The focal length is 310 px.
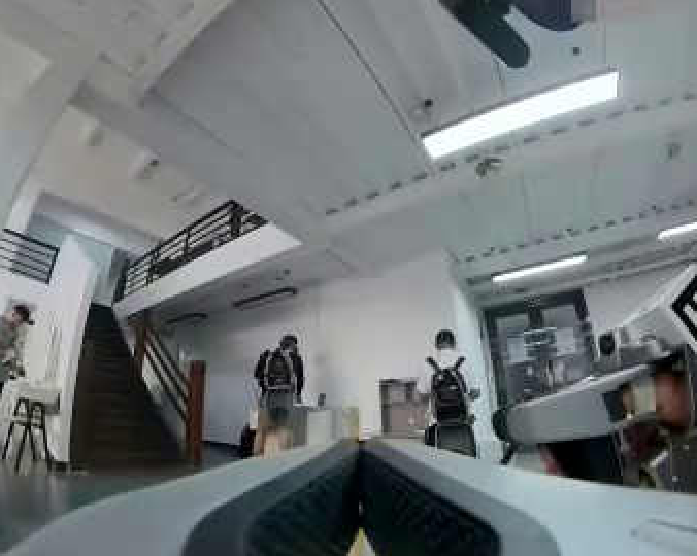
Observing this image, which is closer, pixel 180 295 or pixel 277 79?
pixel 277 79

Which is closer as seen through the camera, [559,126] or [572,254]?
[559,126]

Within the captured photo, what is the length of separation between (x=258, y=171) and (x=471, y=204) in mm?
2230

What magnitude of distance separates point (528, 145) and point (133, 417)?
5639 mm

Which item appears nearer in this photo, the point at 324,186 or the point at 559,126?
the point at 559,126

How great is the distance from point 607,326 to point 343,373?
490.7cm

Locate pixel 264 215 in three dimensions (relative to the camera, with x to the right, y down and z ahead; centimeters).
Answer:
(-79.1, -59.9, 288.0)

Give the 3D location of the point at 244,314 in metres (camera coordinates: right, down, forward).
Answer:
(-1.896, 0.649, 5.490)

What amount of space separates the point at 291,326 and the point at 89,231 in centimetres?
710.7

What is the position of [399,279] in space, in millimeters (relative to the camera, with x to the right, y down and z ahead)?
(687, 12, 4189)

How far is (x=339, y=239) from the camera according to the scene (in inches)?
143.38

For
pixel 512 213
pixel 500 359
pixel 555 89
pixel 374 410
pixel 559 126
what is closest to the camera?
pixel 555 89

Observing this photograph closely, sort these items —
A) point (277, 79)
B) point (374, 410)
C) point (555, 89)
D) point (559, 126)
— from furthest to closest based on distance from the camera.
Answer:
point (374, 410) > point (559, 126) > point (277, 79) > point (555, 89)

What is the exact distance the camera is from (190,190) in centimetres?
796.4

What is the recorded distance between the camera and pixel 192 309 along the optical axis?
5.70 meters

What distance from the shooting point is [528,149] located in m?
2.33

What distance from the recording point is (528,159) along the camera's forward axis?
2317mm

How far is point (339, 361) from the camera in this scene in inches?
167.27

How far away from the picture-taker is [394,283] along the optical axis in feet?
13.76

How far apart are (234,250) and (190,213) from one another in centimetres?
563.7

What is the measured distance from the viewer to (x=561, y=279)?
508.5 cm

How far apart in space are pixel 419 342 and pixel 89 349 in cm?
380.9

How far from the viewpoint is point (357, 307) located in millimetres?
4368
